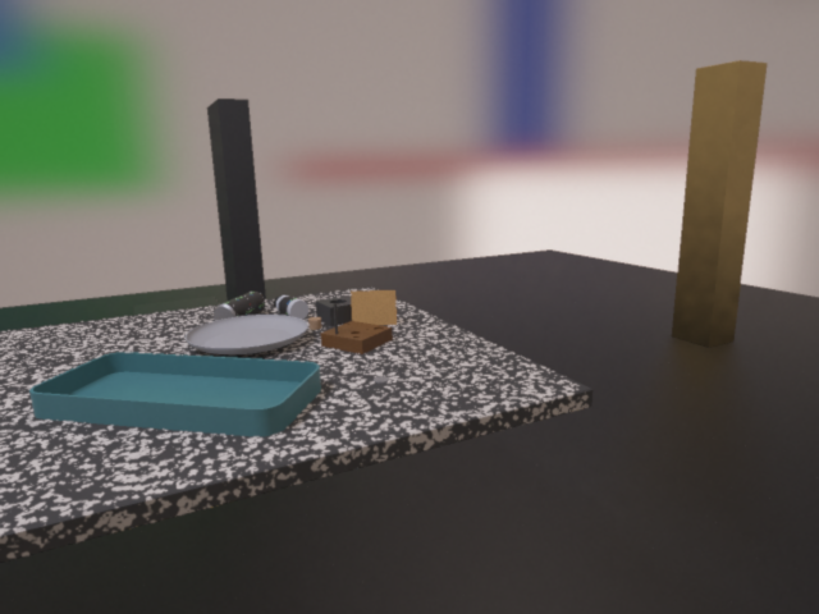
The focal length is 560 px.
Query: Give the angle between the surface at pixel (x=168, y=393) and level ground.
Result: About 0 degrees.
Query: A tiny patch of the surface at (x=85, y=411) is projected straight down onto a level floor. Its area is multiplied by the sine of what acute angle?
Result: About 0 degrees.
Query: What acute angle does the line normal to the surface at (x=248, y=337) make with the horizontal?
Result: About 90 degrees.
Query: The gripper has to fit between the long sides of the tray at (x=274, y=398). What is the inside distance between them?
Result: About 7 in.
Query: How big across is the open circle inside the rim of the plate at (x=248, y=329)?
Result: About 9 in.
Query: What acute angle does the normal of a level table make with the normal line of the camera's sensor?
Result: About 76 degrees.
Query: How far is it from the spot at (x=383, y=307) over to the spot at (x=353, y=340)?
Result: About 7 in.
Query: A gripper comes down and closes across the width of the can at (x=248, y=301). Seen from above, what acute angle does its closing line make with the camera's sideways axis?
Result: About 15 degrees.
